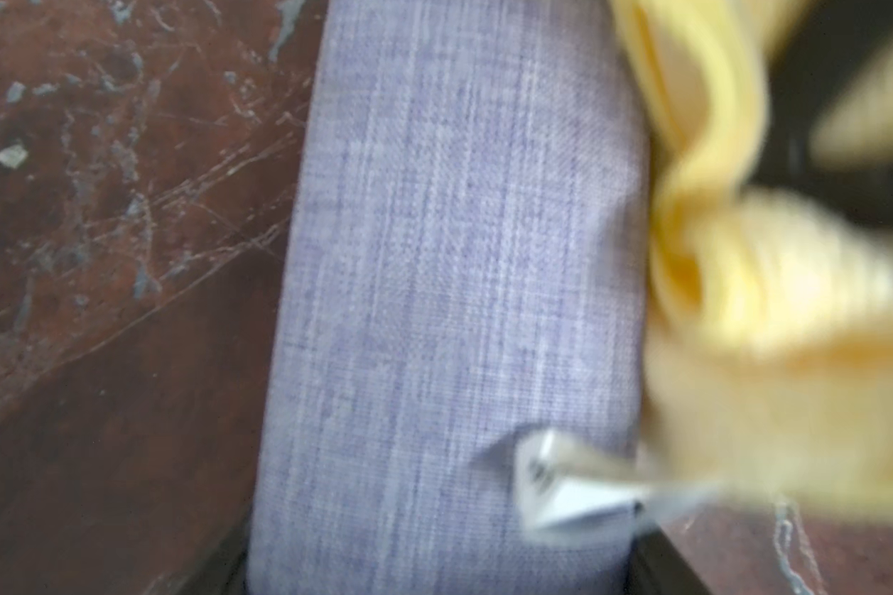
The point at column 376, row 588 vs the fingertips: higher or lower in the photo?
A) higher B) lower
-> B
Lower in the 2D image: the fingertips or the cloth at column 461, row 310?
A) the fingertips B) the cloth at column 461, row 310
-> A
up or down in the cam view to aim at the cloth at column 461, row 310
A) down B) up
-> B
